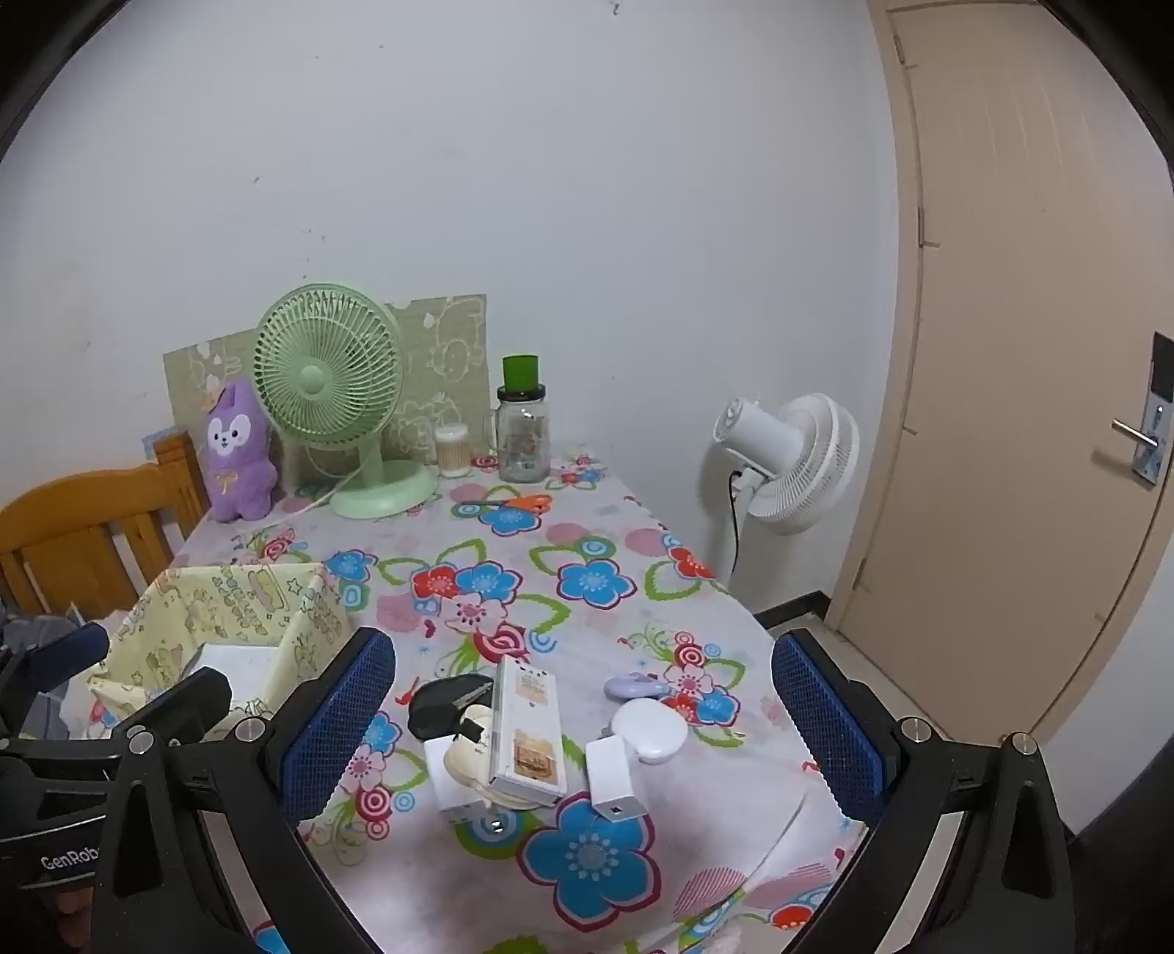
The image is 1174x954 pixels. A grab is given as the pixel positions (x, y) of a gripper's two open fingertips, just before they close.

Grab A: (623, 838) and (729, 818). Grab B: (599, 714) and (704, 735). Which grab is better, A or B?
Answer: B

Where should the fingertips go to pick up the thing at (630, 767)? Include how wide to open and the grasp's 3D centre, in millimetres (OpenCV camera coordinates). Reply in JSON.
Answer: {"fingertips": [[574, 763], [698, 740]], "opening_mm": 87, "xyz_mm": [37, 168, 270]}

